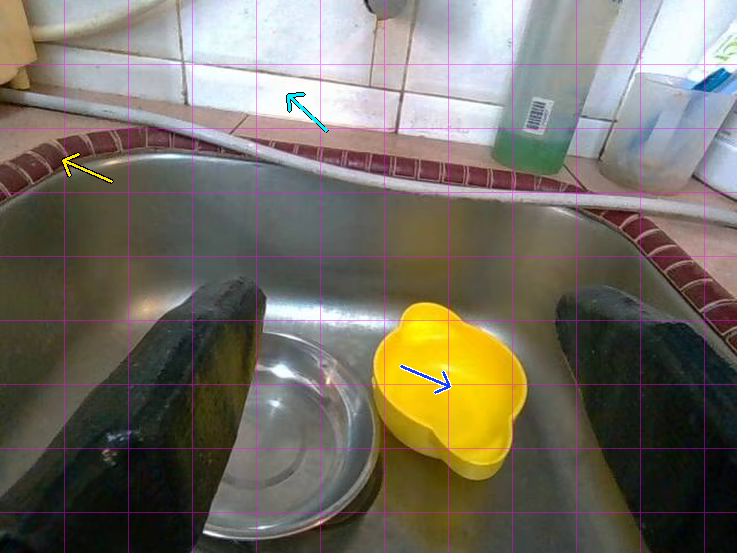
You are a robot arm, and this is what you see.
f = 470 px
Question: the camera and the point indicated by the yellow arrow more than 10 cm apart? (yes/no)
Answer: yes

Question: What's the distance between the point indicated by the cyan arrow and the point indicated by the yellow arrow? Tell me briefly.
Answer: approx 18.7 cm

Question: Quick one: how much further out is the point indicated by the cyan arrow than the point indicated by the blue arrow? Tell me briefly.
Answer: Estimated 6.3 cm.

